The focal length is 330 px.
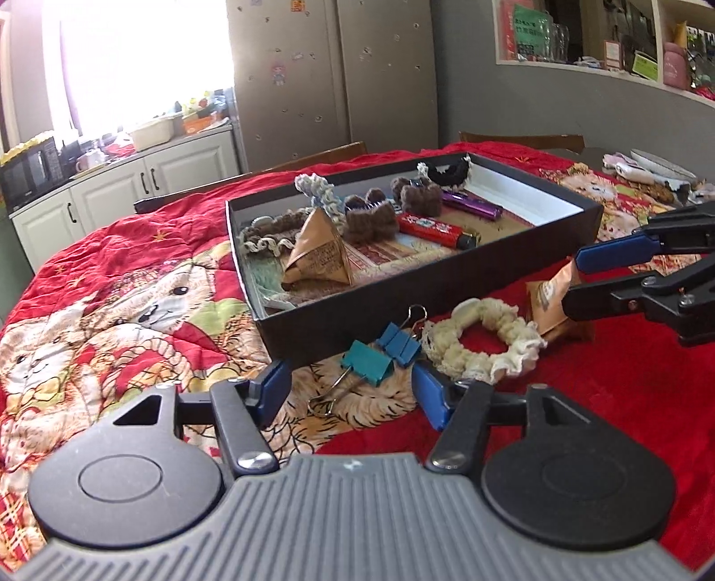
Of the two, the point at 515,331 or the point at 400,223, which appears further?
the point at 400,223

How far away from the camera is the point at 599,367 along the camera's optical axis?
153 mm

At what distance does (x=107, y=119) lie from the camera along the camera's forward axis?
1397 mm

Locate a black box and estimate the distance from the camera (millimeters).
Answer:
(447, 286), 198 millimeters

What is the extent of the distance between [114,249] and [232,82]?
991 mm

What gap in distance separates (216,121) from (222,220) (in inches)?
56.24

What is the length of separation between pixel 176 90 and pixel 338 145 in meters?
1.14

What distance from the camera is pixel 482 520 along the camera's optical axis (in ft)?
0.13

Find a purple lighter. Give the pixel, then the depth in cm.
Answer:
[474, 206], 31.5 cm

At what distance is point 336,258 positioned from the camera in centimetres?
22.5

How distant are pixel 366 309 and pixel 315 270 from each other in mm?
59

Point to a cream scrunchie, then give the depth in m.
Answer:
(483,344), 0.183 m

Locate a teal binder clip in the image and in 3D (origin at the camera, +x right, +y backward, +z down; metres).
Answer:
[368, 361], at (0.007, -0.175, 0.041)

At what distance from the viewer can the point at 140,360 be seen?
0.621 feet

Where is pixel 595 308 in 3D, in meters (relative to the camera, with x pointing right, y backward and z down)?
(0.123, -0.136, 0.012)

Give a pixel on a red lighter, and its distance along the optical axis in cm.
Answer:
(429, 228), 27.7 cm

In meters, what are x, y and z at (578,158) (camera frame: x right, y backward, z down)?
(0.547, -0.632, -0.305)

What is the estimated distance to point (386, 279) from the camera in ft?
0.58

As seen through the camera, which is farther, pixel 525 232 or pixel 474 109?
pixel 474 109

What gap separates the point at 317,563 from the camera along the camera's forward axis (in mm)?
33

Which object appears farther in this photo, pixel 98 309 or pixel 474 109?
pixel 474 109

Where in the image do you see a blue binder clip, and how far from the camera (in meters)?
(400, 342), 0.184 meters

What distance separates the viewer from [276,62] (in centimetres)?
103.4
